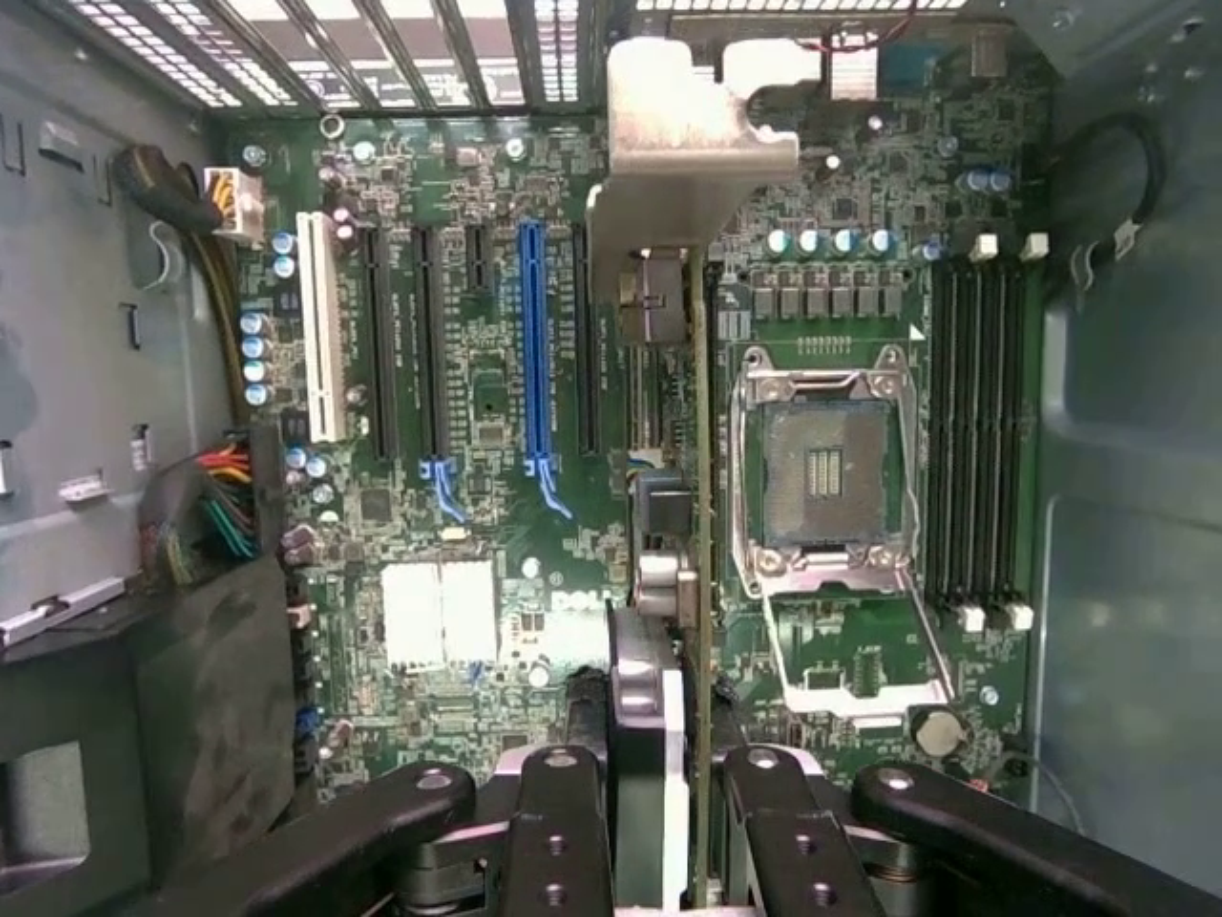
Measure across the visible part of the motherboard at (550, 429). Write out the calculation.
True size: about 30.3 cm
Endpoints: (285, 441), (1034, 408)
Apparent size = sqrt((1034 - 285)^2 + (441 - 408)^2) = 750 px
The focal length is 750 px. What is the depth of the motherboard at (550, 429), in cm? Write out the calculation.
Depth = focal length * true size / apparent size = 750 * 30.3 / 750 = 30.3 cm
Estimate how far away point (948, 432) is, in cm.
30.5
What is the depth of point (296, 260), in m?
0.286
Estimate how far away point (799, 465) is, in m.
0.305
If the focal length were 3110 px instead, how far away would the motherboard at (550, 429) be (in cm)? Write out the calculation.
Depth = focal length * true size / apparent size = 3110 * 30.3 / 750 = 125.6 cm
